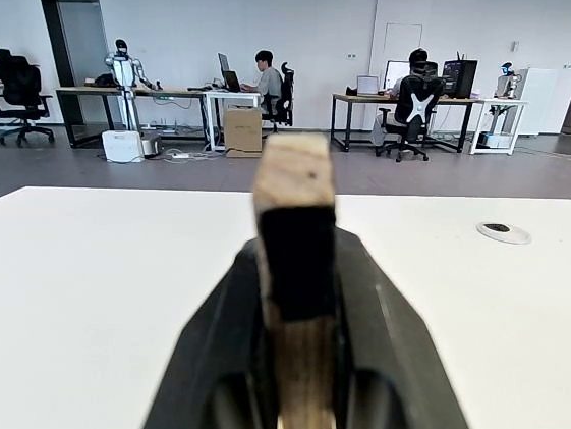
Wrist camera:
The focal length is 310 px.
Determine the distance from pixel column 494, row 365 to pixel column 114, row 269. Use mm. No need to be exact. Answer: 343 mm
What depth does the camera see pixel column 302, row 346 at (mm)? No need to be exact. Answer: 65 mm
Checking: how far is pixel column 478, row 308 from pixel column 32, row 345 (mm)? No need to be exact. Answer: 365 mm
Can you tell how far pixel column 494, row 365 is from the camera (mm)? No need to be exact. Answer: 217 mm
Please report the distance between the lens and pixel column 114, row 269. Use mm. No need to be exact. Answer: 315 mm
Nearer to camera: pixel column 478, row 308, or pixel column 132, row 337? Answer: Pixel column 132, row 337
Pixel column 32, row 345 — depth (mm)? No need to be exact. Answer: 224 mm
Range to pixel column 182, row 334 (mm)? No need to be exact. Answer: 62 mm
